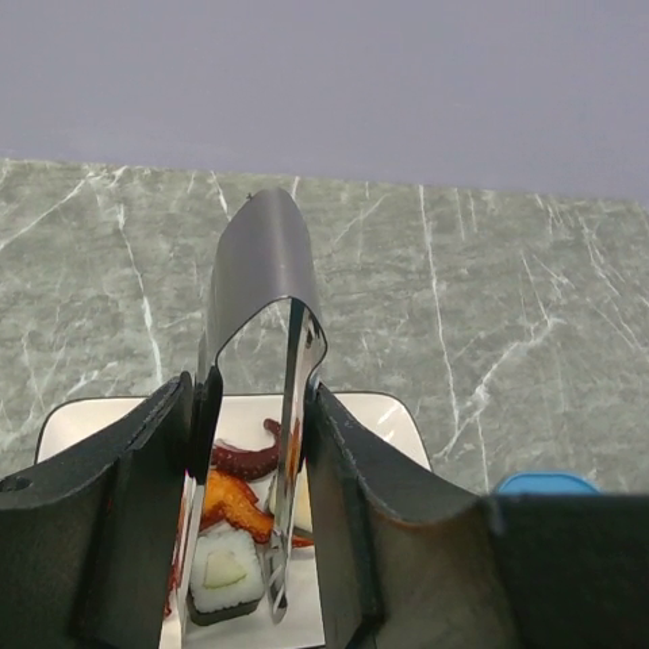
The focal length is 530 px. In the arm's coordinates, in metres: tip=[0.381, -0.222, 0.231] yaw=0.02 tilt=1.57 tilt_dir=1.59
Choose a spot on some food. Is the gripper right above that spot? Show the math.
Food: at (226, 584)
Going straight down, the gripper lands at: (247, 390)
Error right in the picture ≈ 0.027 m (measured in the arm's xy plane; from this camera angle, the point appears left of the landing spot)
Error up in the picture ≈ -0.007 m
Picture right, in the arm's axes = (cos(yaw), sin(yaw)) = (cos(0.02), sin(0.02)) = (1.000, 0.020)
Picture up, in the arm's axes = (-sin(yaw), cos(yaw)) = (-0.020, 1.000)
Move = error right * picture right + error up * picture up = 0.027 * (1.000, 0.020) + (-0.007) * (-0.020, 1.000) = (0.027, -0.006) m
Target = tip + move = (0.381, -0.222) + (0.027, -0.006) = (0.408, -0.228) m
Length of the move = sqrt(0.027^2 + (-0.006)^2) = 0.028 m
Lined up (within 0.02 m)? 0.028 >= 0.02, so no
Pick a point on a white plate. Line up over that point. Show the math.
White plate: at (76, 419)
Going straight down, the gripper lands at: (247, 390)
Error right in the picture ≈ -0.073 m
Error up in the picture ≈ 0.082 m (measured in the arm's xy plane; from this camera angle, the point appears below the landing spot)
Picture right, in the arm's axes = (cos(yaw), sin(yaw)) = (cos(0.02), sin(0.02)) = (1.000, 0.020)
Picture up, in the arm's axes = (-sin(yaw), cos(yaw)) = (-0.020, 1.000)
Move = error right * picture right + error up * picture up = -0.073 * (1.000, 0.020) + 0.082 * (-0.020, 1.000) = (-0.075, 0.081) m
Target = tip + move = (0.381, -0.222) + (-0.075, 0.081) = (0.306, -0.141) m
Length of the move = sqrt((-0.075)^2 + 0.081^2) = 0.110 m
Already lined up (within 0.02 m)? 0.110 >= 0.02, so no
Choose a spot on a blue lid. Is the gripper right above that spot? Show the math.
Blue lid: at (536, 480)
Going straight down, the gripper lands at: (247, 390)
Error right in the picture ≈ 0.259 m
Error up in the picture ≈ 0.084 m (measured in the arm's xy plane; from this camera angle, the point appears below the landing spot)
Picture right, in the arm's axes = (cos(yaw), sin(yaw)) = (cos(0.02), sin(0.02)) = (1.000, 0.020)
Picture up, in the arm's axes = (-sin(yaw), cos(yaw)) = (-0.020, 1.000)
Move = error right * picture right + error up * picture up = 0.259 * (1.000, 0.020) + 0.084 * (-0.020, 1.000) = (0.257, 0.089) m
Target = tip + move = (0.381, -0.222) + (0.257, 0.089) = (0.638, -0.133) m
Length of the move = sqrt(0.257^2 + 0.089^2) = 0.272 m
Lined up (within 0.02 m)? 0.272 >= 0.02, so no
